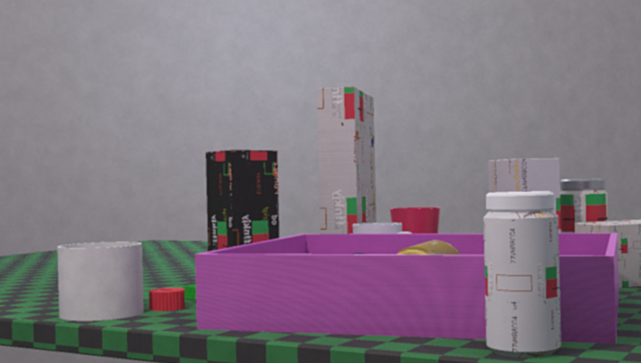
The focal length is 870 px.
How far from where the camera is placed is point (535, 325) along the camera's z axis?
0.683 metres

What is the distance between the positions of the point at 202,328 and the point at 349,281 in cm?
16.3

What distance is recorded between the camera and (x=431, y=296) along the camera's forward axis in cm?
78.9

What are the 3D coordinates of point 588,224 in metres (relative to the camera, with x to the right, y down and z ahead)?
(0.349, 0.056, 1.115)

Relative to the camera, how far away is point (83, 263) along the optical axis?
3.094 feet

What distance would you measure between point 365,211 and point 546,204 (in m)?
0.624

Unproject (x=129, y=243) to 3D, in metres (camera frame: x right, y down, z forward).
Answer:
(-0.225, 0.073, 1.023)

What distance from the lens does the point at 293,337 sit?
810 millimetres

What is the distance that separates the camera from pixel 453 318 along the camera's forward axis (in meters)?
0.783

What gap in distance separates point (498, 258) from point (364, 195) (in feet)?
2.003

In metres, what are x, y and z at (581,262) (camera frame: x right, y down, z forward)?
(0.226, 0.071, 0.744)

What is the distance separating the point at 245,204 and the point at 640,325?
542 millimetres

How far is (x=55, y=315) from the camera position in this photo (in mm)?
988

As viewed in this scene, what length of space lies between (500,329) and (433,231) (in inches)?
22.74

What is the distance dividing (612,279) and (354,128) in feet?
1.838

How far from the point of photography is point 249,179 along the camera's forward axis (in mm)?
1166

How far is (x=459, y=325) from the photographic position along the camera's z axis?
781 mm

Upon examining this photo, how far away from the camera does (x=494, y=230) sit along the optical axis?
2.284 ft
